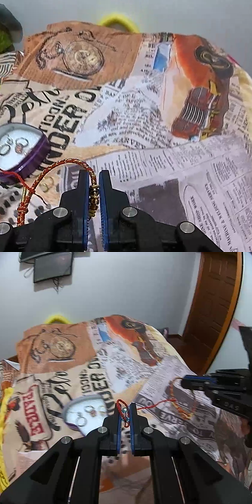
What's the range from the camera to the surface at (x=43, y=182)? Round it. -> 20 centimetres.
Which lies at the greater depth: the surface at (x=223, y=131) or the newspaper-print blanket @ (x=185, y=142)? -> The surface at (x=223, y=131).
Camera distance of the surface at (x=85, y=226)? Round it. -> 7 centimetres.
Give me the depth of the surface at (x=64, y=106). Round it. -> 33 centimetres.
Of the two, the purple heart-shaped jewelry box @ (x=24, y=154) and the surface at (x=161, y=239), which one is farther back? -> The purple heart-shaped jewelry box @ (x=24, y=154).
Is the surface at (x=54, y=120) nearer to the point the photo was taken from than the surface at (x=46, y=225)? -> No.
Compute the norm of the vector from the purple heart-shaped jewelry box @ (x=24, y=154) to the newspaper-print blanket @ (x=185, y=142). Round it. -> 25 centimetres.
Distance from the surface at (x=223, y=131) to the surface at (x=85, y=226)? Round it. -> 38 centimetres.
